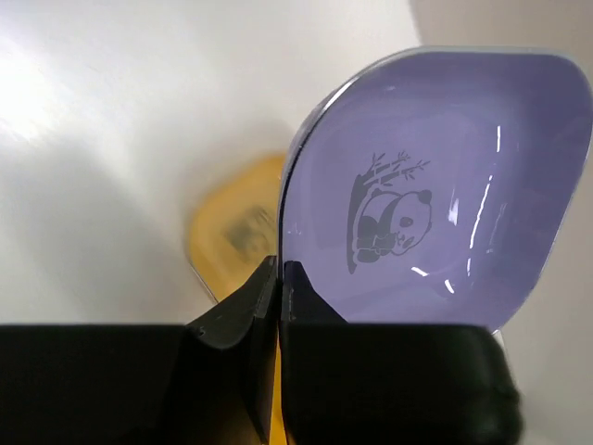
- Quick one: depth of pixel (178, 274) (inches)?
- Around 12.6 inches
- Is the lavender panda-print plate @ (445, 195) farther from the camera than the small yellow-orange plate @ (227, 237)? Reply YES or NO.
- NO
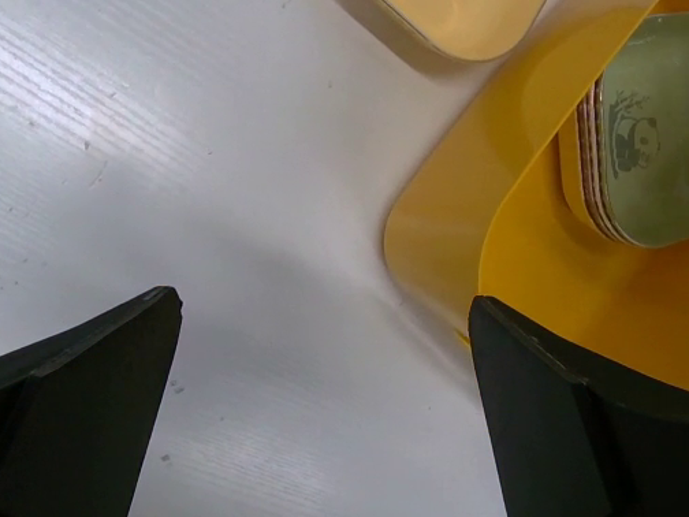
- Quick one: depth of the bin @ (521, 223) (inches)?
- Around 14.3 inches
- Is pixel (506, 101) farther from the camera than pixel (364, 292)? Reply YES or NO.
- NO
